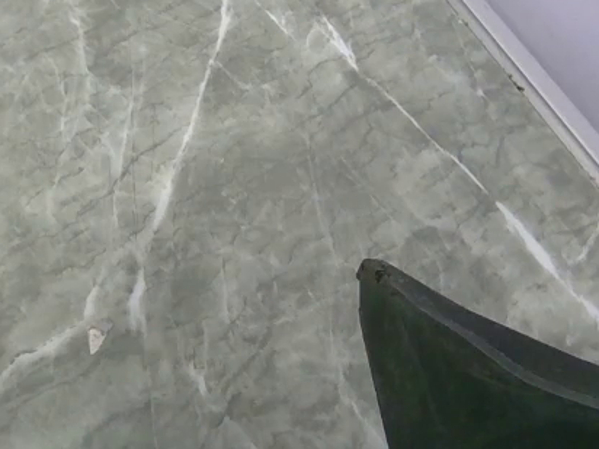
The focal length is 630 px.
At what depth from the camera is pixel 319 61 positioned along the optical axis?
27.2cm

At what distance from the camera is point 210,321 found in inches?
8.38

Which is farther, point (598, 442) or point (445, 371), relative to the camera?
point (445, 371)

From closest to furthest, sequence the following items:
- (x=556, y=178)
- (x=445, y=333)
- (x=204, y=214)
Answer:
(x=445, y=333)
(x=204, y=214)
(x=556, y=178)

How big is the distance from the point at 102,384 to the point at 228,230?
69 millimetres

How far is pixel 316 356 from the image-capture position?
8.42 inches

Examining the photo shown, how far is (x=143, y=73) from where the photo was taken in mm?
255

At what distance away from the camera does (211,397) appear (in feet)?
0.66

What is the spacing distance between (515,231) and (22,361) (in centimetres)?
18.1

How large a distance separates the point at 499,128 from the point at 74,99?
0.17 metres

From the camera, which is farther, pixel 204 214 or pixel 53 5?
pixel 53 5

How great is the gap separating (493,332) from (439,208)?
14.6 cm

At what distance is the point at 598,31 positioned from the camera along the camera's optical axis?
28.9 cm

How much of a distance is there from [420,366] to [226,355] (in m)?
0.11

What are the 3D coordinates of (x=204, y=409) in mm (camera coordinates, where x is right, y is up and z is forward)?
(-31, -58, 200)

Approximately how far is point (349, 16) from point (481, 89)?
6.5cm

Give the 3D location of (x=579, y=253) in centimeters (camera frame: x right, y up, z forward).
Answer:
(9.9, -1.0, 24.8)

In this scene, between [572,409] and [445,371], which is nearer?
[572,409]

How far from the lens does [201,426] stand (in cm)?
19.7

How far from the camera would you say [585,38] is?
296mm

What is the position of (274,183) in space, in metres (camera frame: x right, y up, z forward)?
(-0.011, 0.016, 0.241)

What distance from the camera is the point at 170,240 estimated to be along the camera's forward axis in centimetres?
22.4

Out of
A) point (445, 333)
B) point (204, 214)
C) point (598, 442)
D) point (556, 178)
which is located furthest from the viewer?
point (556, 178)
